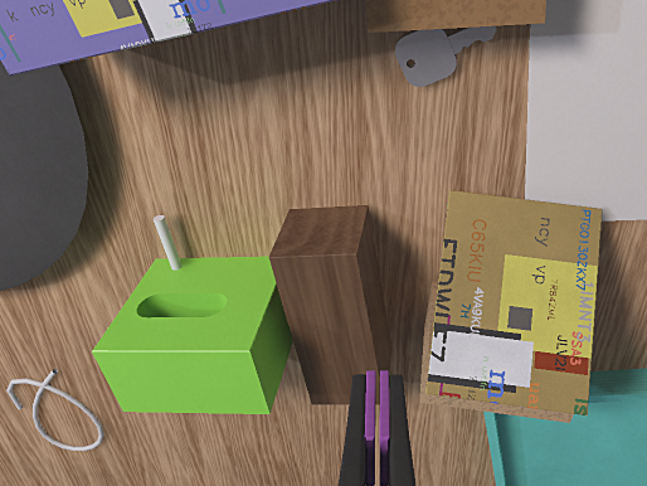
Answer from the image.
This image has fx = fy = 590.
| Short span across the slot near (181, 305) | 19 mm |
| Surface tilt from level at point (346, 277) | 0 deg |
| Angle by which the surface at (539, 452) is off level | 0 deg |
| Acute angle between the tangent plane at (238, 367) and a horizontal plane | 0 deg |
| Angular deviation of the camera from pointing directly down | 38 deg |
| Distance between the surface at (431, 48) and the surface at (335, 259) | 108 mm |
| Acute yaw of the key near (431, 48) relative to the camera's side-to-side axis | 29 deg |
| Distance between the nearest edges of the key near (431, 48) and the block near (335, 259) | 73 mm |
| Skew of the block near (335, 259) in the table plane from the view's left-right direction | 79 deg |
